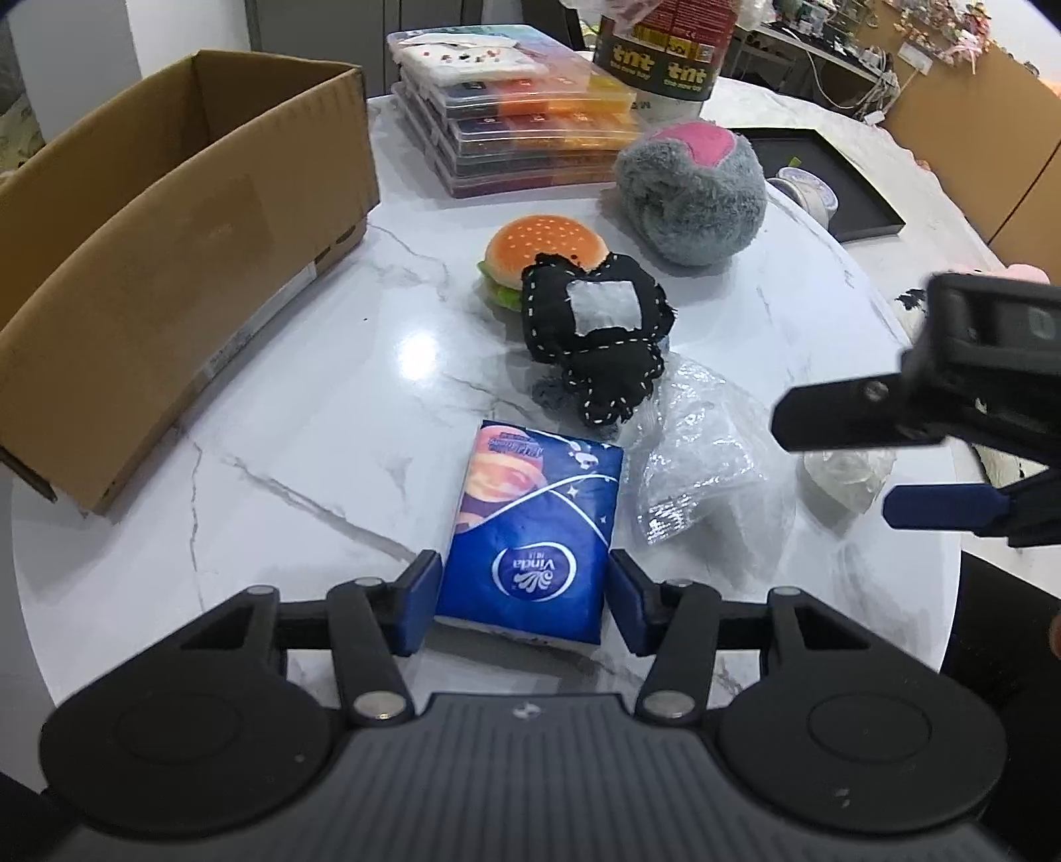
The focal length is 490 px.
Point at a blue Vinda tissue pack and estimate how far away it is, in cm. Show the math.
Pixel: (530, 530)
Opposite edges: (454, 520), (609, 546)
Size in pixels = sqrt((609 - 454)^2 + (546 - 520)^2) = 157 px
Physical size: about 4.7 cm
Distance from the camera = focal length * physical size / size in pixels = 490 * 4.7 / 157 = 14.7 cm
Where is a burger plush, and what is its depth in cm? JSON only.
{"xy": [536, 235], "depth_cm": 20.8}
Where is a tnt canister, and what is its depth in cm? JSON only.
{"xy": [662, 52], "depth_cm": 25.2}
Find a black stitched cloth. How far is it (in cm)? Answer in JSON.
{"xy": [596, 331], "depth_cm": 16.7}
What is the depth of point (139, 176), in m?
0.196
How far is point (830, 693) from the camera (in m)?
0.054
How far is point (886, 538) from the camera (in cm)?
19.3
